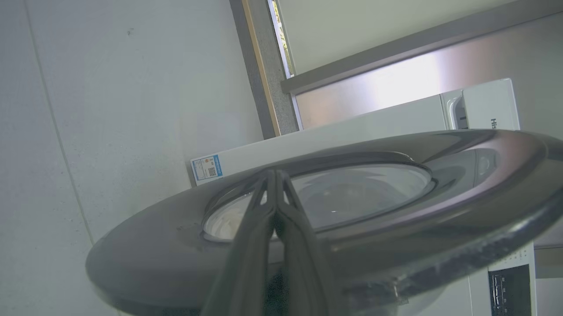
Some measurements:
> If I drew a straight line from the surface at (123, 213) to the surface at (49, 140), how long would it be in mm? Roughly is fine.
Approximately 230 millimetres
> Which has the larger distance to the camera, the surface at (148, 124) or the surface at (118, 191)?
The surface at (148, 124)
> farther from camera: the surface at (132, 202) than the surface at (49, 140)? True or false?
True
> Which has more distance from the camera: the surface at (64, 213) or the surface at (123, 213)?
The surface at (123, 213)
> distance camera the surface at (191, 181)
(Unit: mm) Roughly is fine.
Approximately 745 millimetres
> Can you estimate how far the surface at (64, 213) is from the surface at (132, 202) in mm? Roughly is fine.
Approximately 145 millimetres
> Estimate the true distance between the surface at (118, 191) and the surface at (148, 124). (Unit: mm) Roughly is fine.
Approximately 215 millimetres
